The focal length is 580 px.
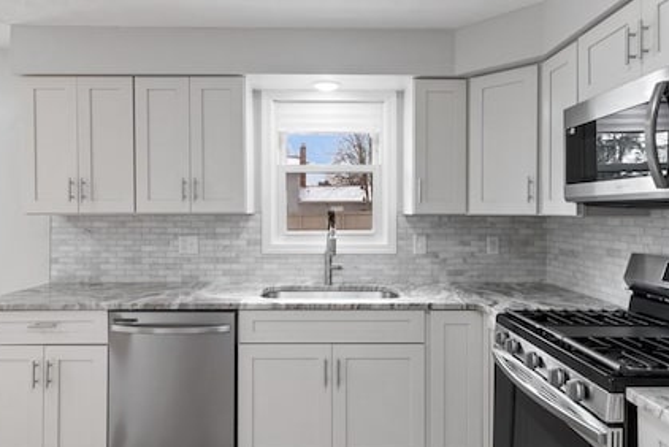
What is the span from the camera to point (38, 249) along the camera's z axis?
3.64 meters

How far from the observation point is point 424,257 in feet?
11.9

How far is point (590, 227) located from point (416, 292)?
993 millimetres

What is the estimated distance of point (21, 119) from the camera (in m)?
3.39

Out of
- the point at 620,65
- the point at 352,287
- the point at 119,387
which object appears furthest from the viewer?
the point at 352,287

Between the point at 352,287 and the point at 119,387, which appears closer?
the point at 119,387

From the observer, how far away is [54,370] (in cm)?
288

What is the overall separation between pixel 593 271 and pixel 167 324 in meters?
2.20

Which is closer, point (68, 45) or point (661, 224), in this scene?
point (661, 224)

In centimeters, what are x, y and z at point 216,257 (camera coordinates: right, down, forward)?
(-74, 21, 361)

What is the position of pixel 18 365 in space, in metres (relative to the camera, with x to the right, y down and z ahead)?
(-1.58, 0.71, 2.89)

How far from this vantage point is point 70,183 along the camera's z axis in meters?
3.22

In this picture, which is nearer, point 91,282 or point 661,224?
point 661,224

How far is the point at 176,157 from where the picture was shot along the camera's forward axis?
10.6ft

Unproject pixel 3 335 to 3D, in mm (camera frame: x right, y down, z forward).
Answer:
(-1655, 559, 2894)

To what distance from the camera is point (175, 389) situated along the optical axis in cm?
287

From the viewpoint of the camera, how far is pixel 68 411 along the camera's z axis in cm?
289

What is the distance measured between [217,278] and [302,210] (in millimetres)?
683

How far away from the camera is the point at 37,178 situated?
3.22m

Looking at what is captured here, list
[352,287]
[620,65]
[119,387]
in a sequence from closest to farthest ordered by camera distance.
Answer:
[620,65] < [119,387] < [352,287]

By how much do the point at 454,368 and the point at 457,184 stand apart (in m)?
1.02

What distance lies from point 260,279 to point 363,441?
120 cm

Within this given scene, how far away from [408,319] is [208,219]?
56.9 inches
